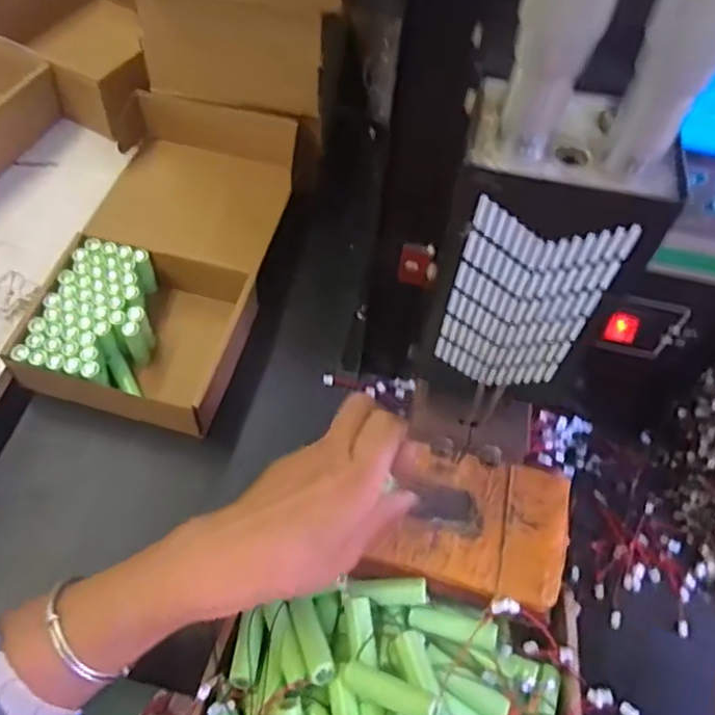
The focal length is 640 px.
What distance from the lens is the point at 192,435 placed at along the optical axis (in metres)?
0.49

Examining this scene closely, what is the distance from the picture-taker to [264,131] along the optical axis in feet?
1.79

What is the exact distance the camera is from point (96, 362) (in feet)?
1.59

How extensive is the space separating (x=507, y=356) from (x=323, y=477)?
4.61 inches

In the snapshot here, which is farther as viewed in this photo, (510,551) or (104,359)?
(104,359)

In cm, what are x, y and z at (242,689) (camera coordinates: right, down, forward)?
(-6.2, 17.6, 35.1)

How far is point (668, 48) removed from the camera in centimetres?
16.3

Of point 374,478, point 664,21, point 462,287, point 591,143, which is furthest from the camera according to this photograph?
point 374,478

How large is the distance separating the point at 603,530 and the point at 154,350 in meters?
0.38

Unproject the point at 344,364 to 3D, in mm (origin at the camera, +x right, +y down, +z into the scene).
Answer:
(-12, 4, 555)

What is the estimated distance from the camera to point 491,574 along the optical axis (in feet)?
1.22

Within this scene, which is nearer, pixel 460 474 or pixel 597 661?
pixel 460 474

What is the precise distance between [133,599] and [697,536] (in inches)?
15.49

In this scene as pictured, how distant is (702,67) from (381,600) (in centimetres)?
30.6

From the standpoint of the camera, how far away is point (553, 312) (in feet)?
0.79

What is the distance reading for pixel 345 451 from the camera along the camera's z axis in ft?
1.11

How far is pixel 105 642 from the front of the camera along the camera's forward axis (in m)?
0.33

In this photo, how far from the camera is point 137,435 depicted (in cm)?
47.2

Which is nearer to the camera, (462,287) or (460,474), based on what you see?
(462,287)

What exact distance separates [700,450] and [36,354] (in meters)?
0.51

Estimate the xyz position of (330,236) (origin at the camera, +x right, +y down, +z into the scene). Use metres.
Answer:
(-0.026, -0.119, 0.607)

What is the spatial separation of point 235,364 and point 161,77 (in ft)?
0.90

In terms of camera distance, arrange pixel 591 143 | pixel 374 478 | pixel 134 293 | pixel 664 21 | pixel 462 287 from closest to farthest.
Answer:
pixel 664 21 < pixel 591 143 < pixel 462 287 < pixel 374 478 < pixel 134 293
